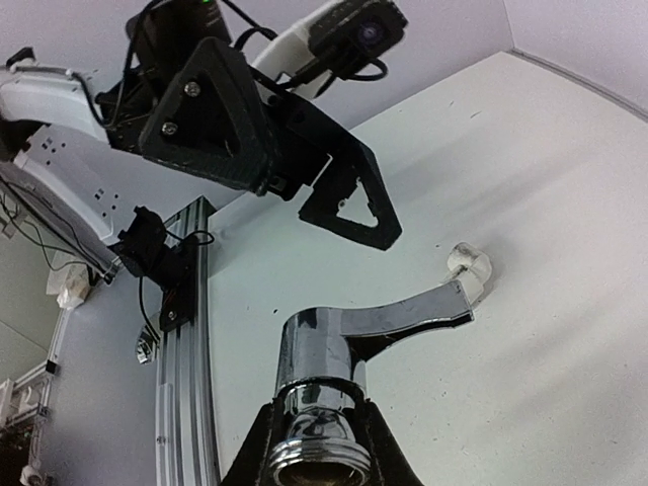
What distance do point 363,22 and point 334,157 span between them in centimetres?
9.1

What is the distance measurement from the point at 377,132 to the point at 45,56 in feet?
2.051

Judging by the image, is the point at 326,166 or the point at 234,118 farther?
the point at 326,166

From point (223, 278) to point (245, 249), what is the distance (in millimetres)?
60

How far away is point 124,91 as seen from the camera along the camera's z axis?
236mm

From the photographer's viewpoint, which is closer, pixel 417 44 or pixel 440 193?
pixel 440 193

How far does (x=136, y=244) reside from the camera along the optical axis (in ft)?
1.534

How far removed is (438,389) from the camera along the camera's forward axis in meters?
0.287

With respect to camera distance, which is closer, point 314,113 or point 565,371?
point 314,113

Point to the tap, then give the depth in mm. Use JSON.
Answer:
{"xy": [334, 349], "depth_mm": 95}

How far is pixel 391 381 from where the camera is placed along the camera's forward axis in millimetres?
315

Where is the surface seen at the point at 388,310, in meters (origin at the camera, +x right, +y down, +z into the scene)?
(0.022, 0.021, 0.106)

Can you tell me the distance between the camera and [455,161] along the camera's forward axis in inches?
17.90

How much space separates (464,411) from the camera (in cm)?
26.2

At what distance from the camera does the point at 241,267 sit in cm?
53.8

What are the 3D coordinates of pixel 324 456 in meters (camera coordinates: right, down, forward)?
(0.002, 0.043, 0.062)

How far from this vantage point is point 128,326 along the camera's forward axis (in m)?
0.585

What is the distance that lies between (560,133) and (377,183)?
0.375 metres
